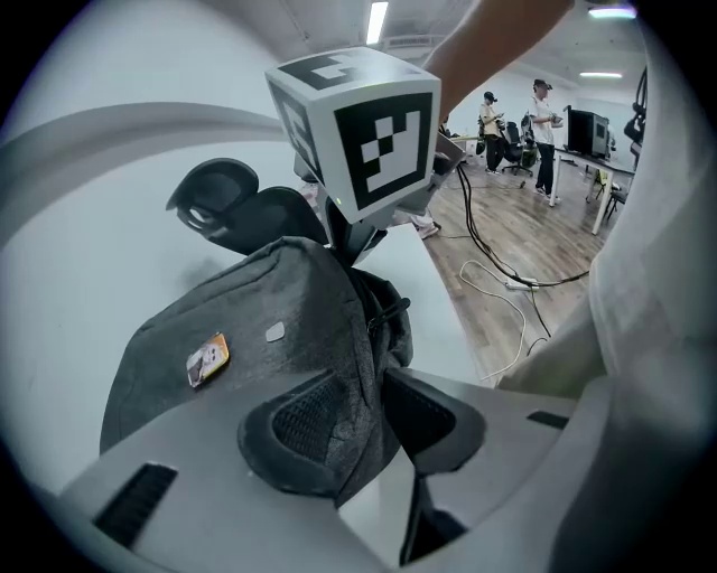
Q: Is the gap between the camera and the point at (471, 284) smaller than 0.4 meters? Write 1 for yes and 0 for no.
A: 0
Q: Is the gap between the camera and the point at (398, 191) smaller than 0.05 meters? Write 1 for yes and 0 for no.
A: 0
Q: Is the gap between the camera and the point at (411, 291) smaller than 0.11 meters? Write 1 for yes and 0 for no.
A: 0
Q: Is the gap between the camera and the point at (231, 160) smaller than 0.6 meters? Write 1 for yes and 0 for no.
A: 1
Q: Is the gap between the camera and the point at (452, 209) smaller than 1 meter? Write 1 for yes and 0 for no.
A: 0
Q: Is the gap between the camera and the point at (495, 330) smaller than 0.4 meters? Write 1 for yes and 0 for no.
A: 0
